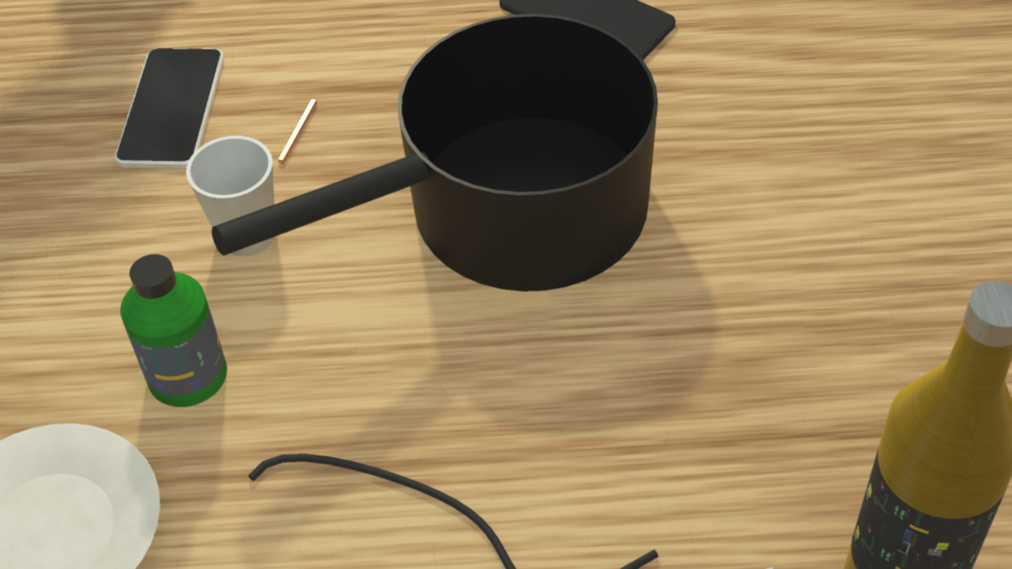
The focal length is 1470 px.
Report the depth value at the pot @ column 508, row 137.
Maybe 126 centimeters.
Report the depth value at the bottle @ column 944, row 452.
Maybe 81 centimeters.
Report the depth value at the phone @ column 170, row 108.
Maybe 129 centimeters.
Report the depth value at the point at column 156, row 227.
Maybe 121 centimeters.
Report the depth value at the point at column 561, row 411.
Maybe 108 centimeters.
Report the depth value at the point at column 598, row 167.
Maybe 123 centimeters.
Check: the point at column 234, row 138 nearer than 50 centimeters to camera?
Nope.
